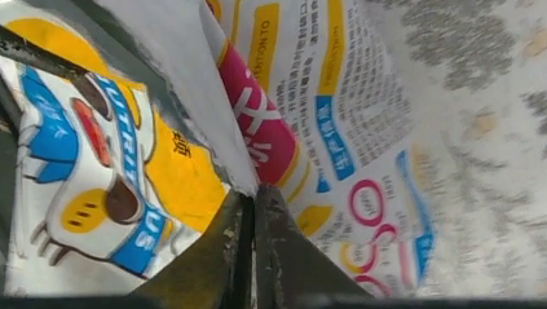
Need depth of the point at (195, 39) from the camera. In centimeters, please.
~13.2 centimeters
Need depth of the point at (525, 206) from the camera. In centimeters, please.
~34.6 centimeters
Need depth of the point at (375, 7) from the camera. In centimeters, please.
~35.4 centimeters
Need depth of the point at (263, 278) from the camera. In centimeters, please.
~8.5 centimeters
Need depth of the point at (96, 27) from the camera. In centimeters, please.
~11.8 centimeters
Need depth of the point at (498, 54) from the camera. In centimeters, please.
~34.1 centimeters
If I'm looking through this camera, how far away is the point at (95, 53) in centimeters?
~12.4 centimeters
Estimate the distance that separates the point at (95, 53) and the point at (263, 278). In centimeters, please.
~6.9 centimeters
